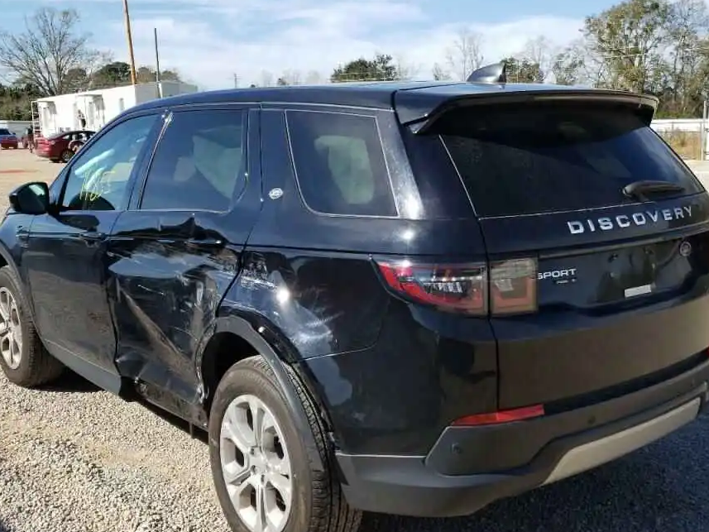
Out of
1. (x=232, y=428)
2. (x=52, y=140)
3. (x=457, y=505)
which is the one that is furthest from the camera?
(x=52, y=140)

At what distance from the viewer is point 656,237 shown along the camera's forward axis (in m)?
3.01

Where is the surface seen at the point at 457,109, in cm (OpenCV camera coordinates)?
(35, -53, 283)

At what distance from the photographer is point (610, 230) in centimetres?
284

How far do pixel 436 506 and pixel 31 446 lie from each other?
264cm

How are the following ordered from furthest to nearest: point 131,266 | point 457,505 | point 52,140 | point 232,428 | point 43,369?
point 52,140, point 43,369, point 131,266, point 232,428, point 457,505

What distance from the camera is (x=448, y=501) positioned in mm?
2643

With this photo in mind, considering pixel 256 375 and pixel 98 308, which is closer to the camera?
pixel 256 375

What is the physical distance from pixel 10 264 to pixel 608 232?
12.8 feet

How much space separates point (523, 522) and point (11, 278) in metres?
3.57

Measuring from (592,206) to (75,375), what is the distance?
390 centimetres

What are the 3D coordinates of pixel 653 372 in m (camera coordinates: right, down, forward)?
(1.09, 0.39, 3.00)

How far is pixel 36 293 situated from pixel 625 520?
351 cm

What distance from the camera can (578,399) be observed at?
2.76 m

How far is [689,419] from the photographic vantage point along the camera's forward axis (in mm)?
3181

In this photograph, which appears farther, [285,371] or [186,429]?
[186,429]

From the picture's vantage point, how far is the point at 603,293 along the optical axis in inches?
110

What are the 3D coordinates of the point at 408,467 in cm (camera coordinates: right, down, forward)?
(18, 66, 266)

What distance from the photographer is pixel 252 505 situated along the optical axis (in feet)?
10.7

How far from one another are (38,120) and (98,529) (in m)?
65.0

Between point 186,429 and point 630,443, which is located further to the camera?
point 186,429

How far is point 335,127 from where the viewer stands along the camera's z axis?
306 centimetres

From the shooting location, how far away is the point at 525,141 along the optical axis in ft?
9.57
